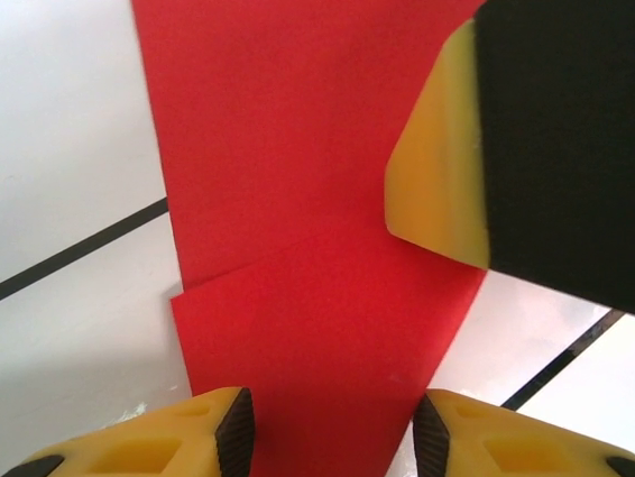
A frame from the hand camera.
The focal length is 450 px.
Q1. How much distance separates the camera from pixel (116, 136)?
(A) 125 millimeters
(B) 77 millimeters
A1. (A)

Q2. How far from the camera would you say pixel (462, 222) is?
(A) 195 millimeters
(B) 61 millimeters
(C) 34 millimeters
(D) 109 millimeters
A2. (B)

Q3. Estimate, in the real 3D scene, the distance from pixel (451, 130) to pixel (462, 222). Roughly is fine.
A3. 14 millimeters.

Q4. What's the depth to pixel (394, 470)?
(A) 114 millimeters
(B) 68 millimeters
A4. (A)

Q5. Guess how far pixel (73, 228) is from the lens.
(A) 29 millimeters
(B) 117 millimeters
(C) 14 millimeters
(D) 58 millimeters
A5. (B)

